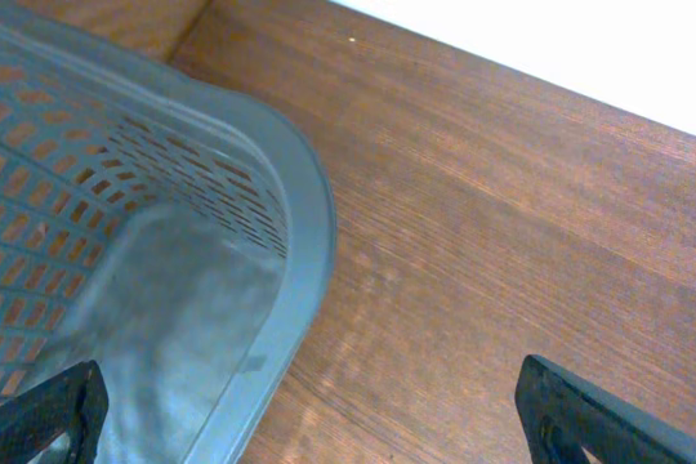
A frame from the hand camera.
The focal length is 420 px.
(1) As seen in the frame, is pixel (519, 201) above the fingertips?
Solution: Yes
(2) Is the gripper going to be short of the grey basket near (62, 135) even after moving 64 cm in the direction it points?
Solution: No
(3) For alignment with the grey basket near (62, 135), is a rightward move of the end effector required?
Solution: No
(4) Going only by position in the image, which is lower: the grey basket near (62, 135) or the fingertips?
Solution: The fingertips
